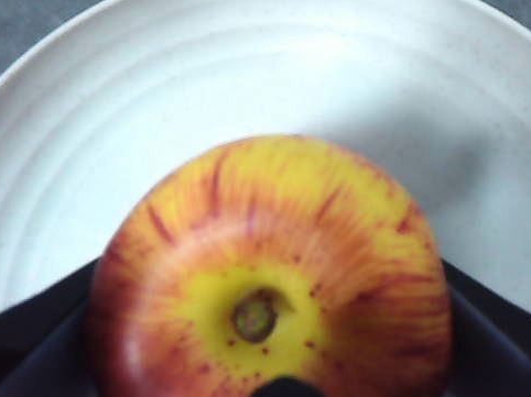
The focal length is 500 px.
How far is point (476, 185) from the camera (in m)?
0.143
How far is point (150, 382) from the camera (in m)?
0.076
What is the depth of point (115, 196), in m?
0.146
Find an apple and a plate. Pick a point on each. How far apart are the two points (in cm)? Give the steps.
Apple: at (279, 258), depth ≈ 8.0 cm
Plate: at (367, 57), depth ≈ 14.7 cm
Gap across the image ≈ 5.3 cm
Depth gap = 14.7 − 8.0 = 6.7 cm
Total distance = √(gap across the image² + depth gap²) = √(5.3² + 6.7²) = 8.5 cm
